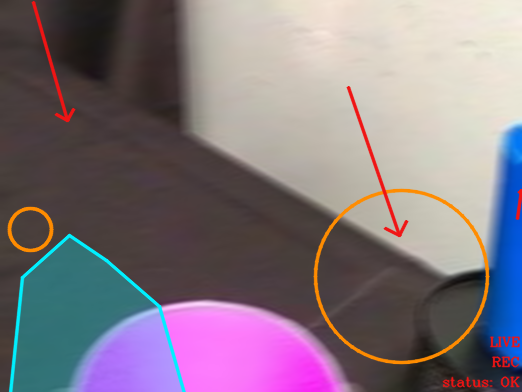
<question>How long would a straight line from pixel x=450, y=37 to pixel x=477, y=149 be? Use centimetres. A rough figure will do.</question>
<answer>11 cm.</answer>
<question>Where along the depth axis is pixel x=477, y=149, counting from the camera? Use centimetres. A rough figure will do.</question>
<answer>79 cm.</answer>
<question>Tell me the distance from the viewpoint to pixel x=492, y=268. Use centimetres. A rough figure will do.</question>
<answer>31 cm.</answer>
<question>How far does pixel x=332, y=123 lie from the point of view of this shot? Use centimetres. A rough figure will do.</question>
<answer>93 cm.</answer>
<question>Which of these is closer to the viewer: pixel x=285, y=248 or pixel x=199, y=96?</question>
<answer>Pixel x=285, y=248.</answer>
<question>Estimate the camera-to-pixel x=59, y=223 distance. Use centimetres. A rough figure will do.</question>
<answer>53 cm.</answer>
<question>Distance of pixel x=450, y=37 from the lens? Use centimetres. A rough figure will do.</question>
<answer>77 cm.</answer>
